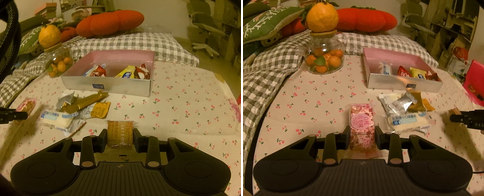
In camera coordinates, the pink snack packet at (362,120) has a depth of 150 mm.
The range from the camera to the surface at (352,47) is 411 mm.
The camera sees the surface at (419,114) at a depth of 211 mm.
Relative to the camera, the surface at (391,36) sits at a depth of 498 mm.
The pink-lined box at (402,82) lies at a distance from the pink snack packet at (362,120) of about 194 mm.
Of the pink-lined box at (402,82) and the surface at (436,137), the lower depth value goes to the surface at (436,137).
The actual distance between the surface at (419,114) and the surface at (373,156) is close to 126 mm.
